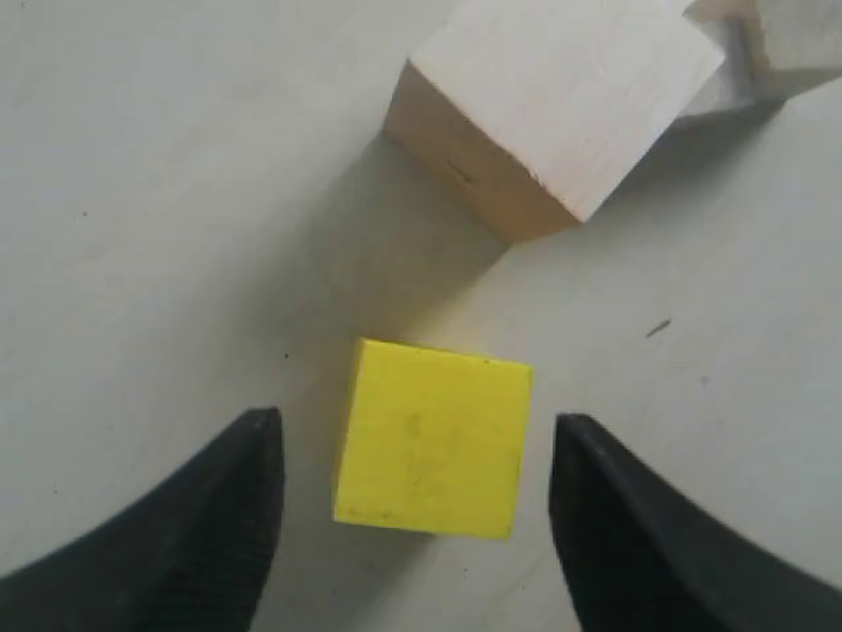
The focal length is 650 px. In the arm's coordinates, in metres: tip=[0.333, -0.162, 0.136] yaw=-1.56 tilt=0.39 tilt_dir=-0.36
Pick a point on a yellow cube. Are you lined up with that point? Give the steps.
Yellow cube: pixel (434, 439)
Spot straight below the gripper: (381, 387)
Error right in the image ~ 0.018 m
Error up in the image ~ -0.017 m
Image right, in the arm's axes = (cos(yaw), sin(yaw)) = (cos(-1.56), sin(-1.56)) = (0.011, -1.000)
Image up, in the arm's axes = (-sin(yaw), cos(yaw)) = (1.000, 0.011)
Move = error right * image right + error up * image up = 0.018 * (0.011, -1.000) + (-0.017) * (1.000, 0.011) = (-0.017, -0.018) m
Goal = tip + move = (0.333, -0.162) + (-0.017, -0.018) = (0.316, -0.180) m
Length of the move = sqrt((-0.017)**2 + (-0.018)**2) = 0.025 m
Lined up (within 0.02 m)? 0.025 >= 0.02, so no
